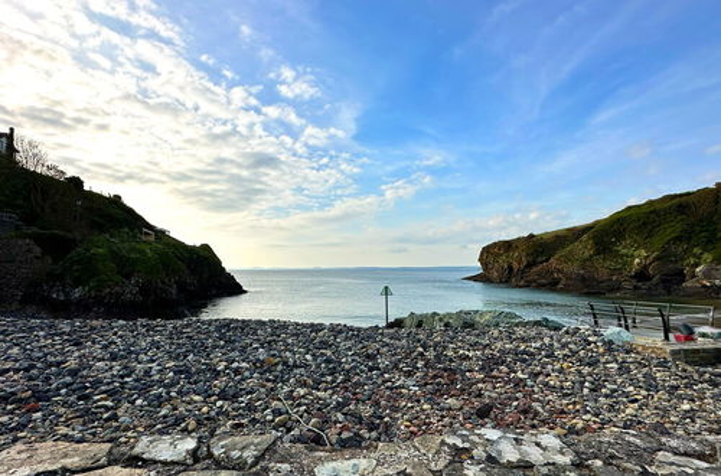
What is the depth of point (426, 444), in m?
4.270
